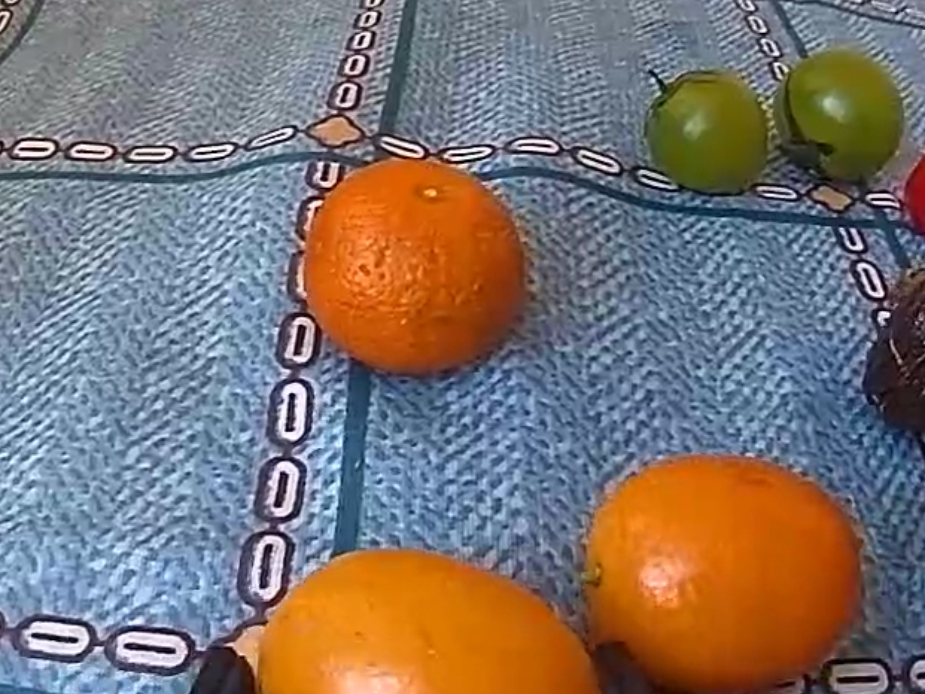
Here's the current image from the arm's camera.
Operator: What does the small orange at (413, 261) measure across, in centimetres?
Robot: approx. 3.8 centimetres
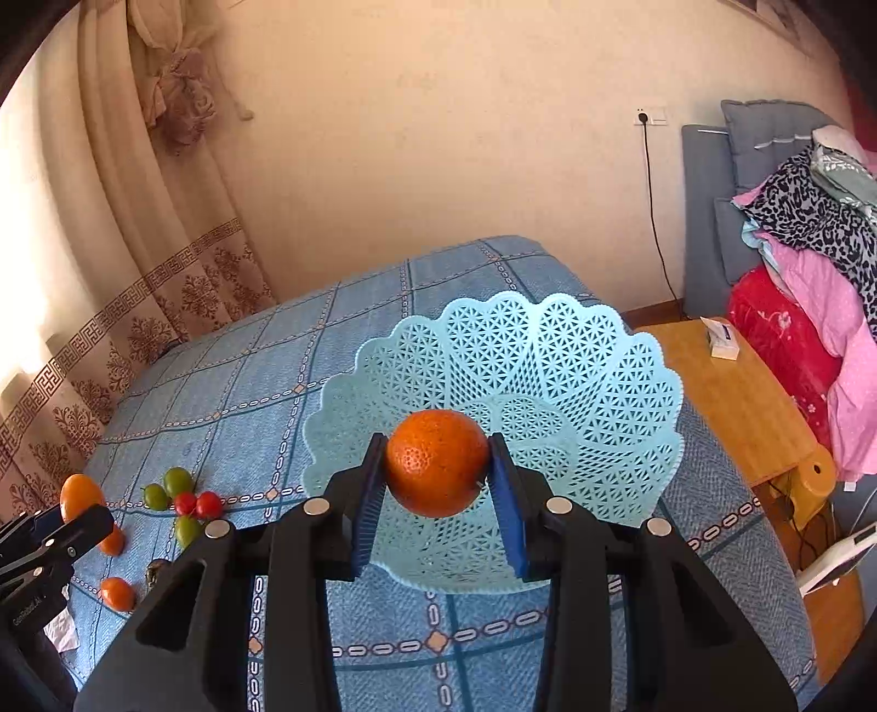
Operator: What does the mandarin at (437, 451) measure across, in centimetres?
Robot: approx. 3.2 centimetres
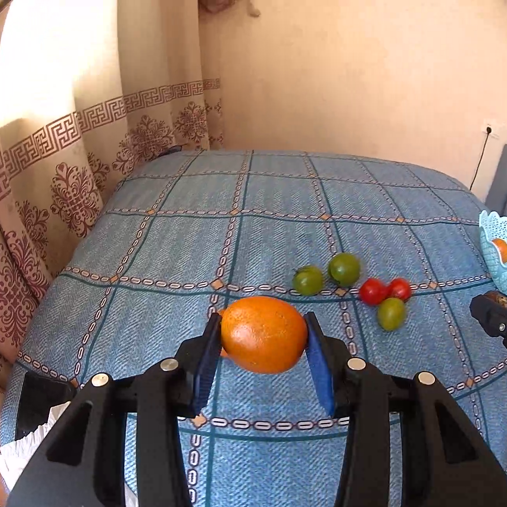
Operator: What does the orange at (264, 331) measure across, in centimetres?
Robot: approx. 3.8 centimetres
